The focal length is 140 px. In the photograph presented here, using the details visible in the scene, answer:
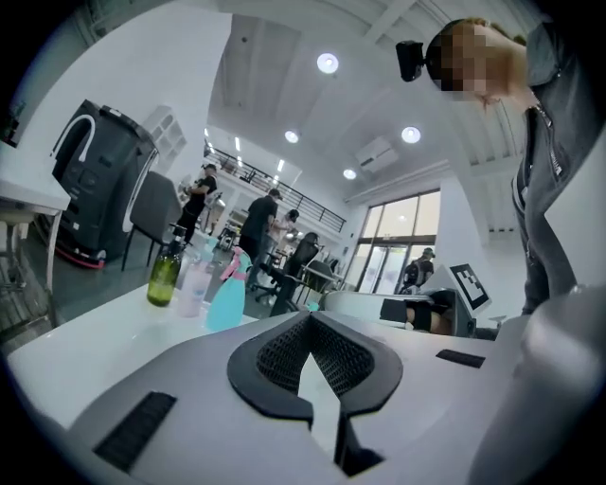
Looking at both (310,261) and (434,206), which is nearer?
(310,261)

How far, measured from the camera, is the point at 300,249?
181.3 centimetres

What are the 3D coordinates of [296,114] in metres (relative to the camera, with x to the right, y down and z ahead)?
(-0.416, -4.873, 4.452)

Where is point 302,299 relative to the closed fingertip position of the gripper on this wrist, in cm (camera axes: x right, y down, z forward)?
(-10.0, 103.4, 238.3)

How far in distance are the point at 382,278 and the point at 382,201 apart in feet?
11.094

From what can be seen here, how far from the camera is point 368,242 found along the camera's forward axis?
5.572 m

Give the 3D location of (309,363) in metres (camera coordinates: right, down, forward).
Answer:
(0.004, 0.298, 0.283)

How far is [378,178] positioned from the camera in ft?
18.675

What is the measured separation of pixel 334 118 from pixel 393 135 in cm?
213.0

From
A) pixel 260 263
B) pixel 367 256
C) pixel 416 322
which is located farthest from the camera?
pixel 367 256

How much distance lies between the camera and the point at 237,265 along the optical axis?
11.04 inches

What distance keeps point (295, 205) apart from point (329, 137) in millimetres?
3248

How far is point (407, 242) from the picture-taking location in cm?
393.3

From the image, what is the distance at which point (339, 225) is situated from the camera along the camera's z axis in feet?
23.432

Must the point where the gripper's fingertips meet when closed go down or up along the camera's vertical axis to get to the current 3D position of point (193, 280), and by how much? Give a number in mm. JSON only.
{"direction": "down", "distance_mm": 32}

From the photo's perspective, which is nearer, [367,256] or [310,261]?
[310,261]

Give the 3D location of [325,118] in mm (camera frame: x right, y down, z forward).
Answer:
(648, -4478, 4316)

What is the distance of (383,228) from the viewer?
5202mm

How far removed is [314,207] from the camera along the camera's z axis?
6843mm

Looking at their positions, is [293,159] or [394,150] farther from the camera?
[293,159]

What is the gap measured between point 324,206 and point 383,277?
4.246 meters

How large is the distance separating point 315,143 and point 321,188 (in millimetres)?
2142

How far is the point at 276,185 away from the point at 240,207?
198.1 cm

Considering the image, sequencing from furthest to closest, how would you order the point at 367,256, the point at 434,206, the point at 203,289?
the point at 367,256
the point at 434,206
the point at 203,289

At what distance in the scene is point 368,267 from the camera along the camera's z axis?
5.073 meters

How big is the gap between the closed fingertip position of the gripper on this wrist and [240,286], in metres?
0.254

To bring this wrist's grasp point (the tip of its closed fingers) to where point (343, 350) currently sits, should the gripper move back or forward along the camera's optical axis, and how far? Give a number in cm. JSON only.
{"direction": "back", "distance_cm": 3.6}
